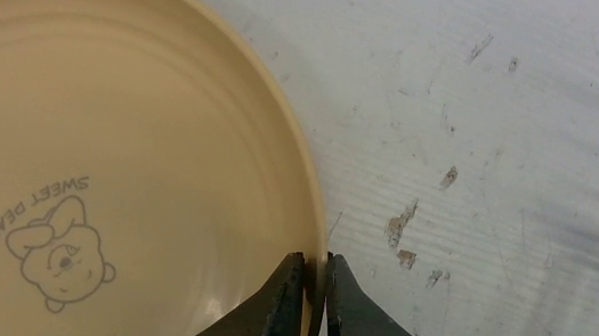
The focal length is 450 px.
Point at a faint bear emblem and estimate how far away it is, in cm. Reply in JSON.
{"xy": [57, 248], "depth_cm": 17.0}
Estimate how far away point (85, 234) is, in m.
0.17
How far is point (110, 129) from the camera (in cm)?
16.9
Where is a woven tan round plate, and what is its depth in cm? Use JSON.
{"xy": [140, 179], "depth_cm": 17.0}
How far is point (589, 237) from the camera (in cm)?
18.8
